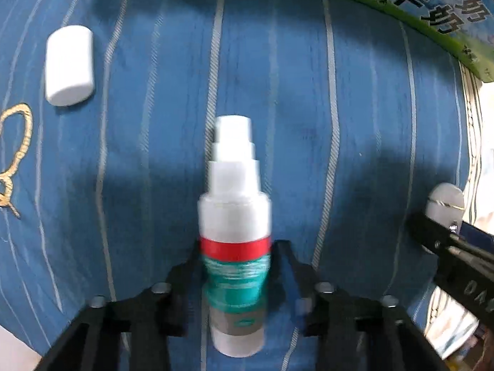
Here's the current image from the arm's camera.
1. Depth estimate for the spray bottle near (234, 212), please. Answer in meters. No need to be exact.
0.09 m
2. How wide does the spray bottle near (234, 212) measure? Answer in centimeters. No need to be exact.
3 cm
